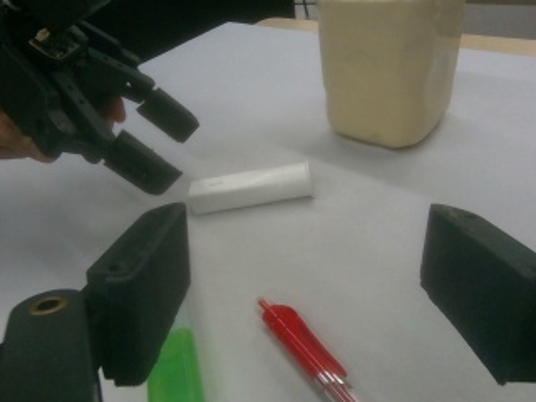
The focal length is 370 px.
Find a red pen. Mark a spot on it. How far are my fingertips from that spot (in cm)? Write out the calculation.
Where the fingertips would meet: at (301, 222), depth ≈ 11.2 cm
Red pen: at (324, 369), depth ≈ 16.3 cm
Ahead = object depth − fingertip depth = 16.3 − 11.2 = 5.1 cm
Right of the fingertips ≈ 1.4 cm
Down from the fingertips ≈ 6.9 cm
Straight-line distance = √(ahead² + right² + down²) = √(5.1² + 1.4² + 6.9²) = 8.7 cm
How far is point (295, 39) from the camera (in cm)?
50.9
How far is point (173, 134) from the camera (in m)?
0.281
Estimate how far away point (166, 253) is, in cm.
8.1
